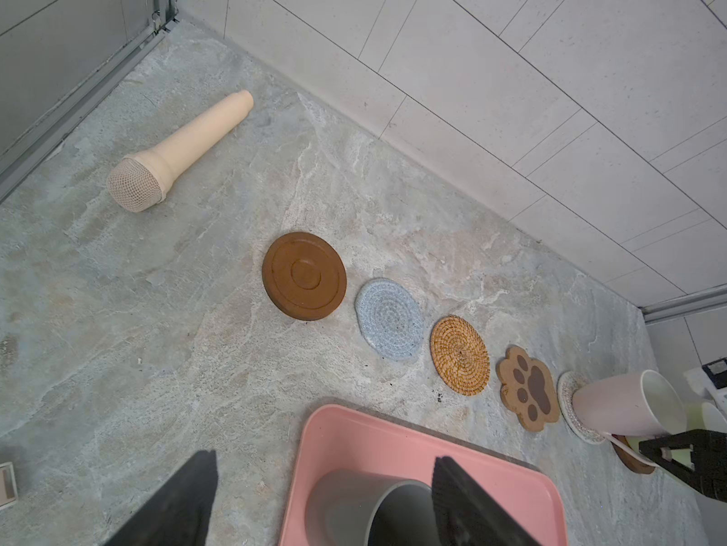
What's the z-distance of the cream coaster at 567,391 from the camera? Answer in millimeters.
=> 530 millimetres
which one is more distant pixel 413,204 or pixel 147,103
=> Pixel 413,204
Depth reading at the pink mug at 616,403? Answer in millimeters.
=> 482 millimetres
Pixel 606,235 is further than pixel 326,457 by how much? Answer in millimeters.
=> 402 millimetres
